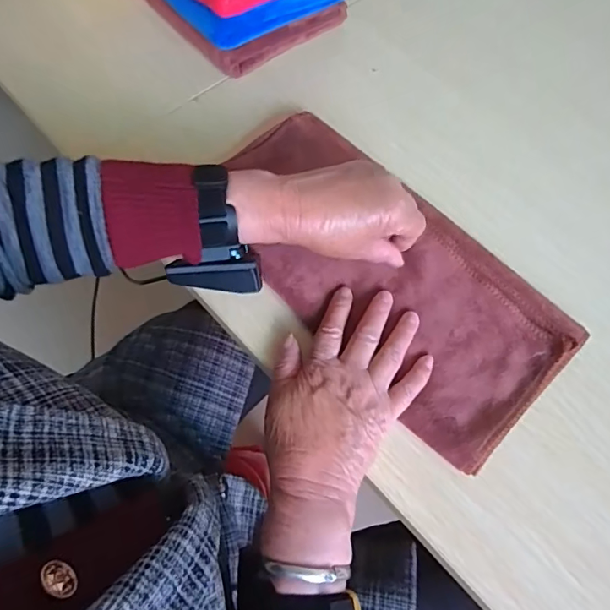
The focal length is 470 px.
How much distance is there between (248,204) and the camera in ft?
1.062

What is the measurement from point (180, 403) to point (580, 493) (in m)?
0.383

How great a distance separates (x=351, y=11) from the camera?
1.912ft

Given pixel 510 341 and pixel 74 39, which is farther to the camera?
pixel 74 39

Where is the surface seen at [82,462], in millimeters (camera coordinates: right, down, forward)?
(-95, 67, 201)

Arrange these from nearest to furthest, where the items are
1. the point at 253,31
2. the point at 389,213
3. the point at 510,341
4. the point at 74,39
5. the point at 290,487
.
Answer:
the point at 290,487, the point at 389,213, the point at 510,341, the point at 253,31, the point at 74,39

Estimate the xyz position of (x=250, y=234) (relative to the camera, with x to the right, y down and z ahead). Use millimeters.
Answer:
(-39, -50, 336)

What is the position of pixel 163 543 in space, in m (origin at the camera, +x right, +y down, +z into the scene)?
(-0.061, 0.103, 0.205)

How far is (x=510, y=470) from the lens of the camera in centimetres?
35.7

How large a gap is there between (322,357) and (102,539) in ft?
0.609

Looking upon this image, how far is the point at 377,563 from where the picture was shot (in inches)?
17.61

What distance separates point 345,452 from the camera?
323 millimetres

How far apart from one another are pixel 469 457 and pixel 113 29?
59.9cm

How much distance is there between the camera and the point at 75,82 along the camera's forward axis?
0.575 m

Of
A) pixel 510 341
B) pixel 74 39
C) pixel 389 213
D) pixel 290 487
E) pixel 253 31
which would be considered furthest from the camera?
pixel 74 39

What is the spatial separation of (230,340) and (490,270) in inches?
11.79

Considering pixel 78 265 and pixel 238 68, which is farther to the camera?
pixel 238 68

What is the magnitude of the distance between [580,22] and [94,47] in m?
0.598

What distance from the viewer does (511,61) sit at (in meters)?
0.582

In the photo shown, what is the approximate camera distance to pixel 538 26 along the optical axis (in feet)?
1.926

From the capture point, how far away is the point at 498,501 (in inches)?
13.64

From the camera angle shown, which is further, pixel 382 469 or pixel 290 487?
pixel 382 469

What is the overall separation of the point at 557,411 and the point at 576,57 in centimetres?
45.5
